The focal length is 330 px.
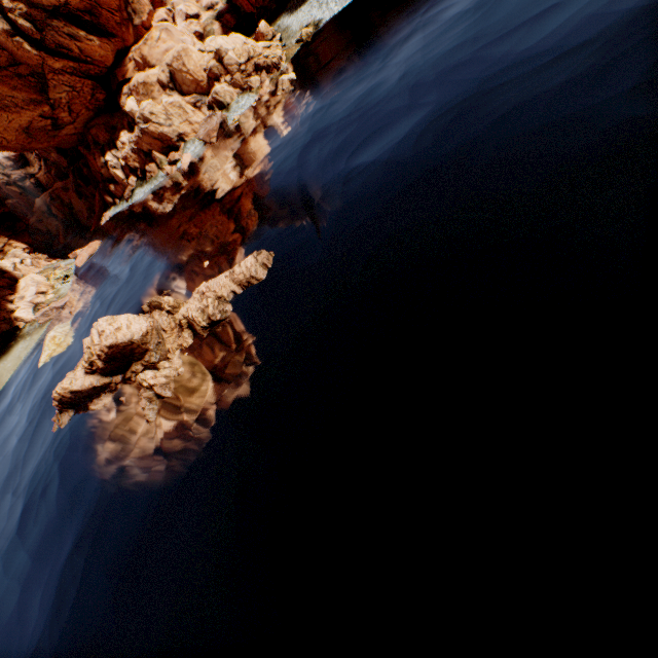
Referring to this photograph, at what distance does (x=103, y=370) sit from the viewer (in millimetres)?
18531

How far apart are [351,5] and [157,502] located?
50.0 m

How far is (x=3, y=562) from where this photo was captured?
50.6 feet

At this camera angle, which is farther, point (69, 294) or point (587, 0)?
point (69, 294)

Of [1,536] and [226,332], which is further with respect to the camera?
[1,536]

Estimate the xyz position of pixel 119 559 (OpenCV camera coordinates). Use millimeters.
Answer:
(-7184, 7925, 11297)

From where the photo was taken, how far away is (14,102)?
1708 inches

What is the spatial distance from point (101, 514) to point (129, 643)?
5383mm

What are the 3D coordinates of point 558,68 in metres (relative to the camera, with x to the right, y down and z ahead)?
(8.39, -9.51, 12.01)

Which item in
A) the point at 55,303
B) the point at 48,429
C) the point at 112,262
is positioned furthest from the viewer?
the point at 55,303

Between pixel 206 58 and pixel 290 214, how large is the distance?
38294 millimetres

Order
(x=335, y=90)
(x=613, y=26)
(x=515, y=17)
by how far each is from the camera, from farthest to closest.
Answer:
(x=335, y=90) → (x=515, y=17) → (x=613, y=26)

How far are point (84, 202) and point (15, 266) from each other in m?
27.1

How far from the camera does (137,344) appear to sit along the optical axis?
1766cm

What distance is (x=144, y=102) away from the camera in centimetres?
4238

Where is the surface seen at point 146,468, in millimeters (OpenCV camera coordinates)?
(-7298, 5571, 13156)

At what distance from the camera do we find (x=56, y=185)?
225 ft

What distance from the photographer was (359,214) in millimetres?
14188

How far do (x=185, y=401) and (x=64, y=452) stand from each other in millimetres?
9808

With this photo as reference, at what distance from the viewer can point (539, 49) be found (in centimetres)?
1324

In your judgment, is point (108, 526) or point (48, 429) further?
point (48, 429)

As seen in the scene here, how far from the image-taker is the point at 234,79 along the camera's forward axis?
40.3 meters

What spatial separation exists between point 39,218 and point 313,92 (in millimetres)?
78030
